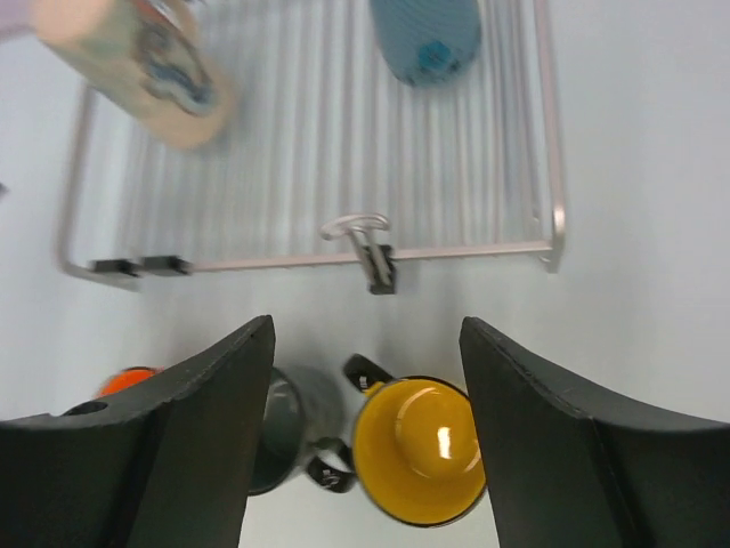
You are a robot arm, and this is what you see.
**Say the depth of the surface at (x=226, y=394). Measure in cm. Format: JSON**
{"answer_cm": 10.4}

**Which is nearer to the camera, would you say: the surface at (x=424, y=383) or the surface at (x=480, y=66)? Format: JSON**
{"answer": "surface at (x=424, y=383)"}

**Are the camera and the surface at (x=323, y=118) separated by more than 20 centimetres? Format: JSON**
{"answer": true}

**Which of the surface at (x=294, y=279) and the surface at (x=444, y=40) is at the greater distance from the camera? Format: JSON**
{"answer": "surface at (x=294, y=279)"}

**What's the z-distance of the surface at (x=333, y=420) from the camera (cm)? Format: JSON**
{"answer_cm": 34.6}

